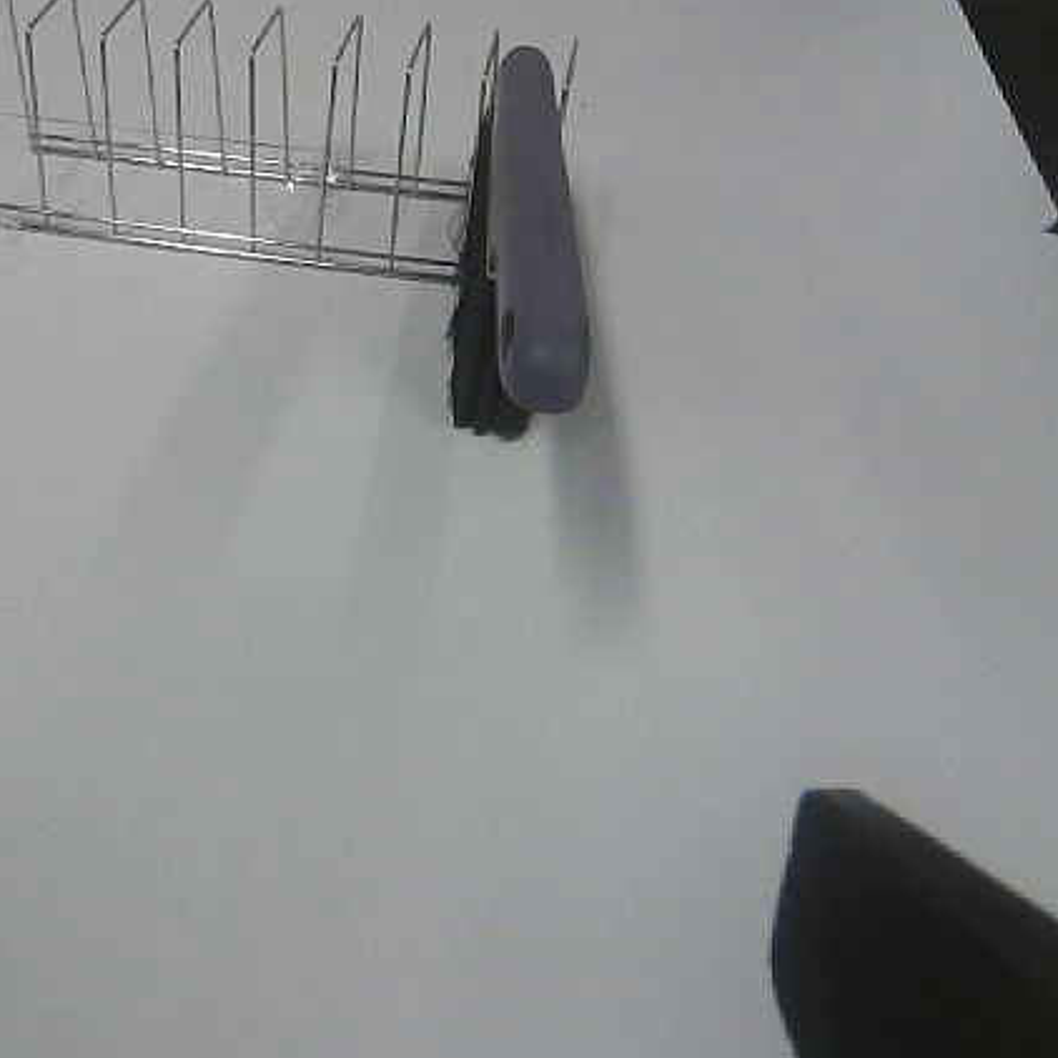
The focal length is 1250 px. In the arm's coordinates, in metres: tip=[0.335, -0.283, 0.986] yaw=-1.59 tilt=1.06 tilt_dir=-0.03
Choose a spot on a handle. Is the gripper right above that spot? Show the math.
Handle: pixel (545, 339)
Where the gripper would land: below the picture
Offset right in the picture ≈ 0.066 m
Offset up in the picture ≈ 0.241 m
Picture right, in the arm's axes = (cos(yaw), sin(yaw)) = (cos(-1.59), sin(-1.59)) = (-0.019, -1.000)
Picture up, in the arm's axes = (-sin(yaw), cos(yaw)) = (1.000, -0.019)
Move = offset right × picture right + offset up × picture up = 0.066 × (-0.019, -1.000) + 0.241 × (1.000, -0.019) = (0.240, -0.071) m
New position = tip + move = (0.335, -0.283) + (0.240, -0.071) = (0.575, -0.354) m
Length of the move = √(0.240² + (-0.071)²) = 0.250 m
Lined up (within 0.02 m)? 0.250 ≥ 0.02, so no
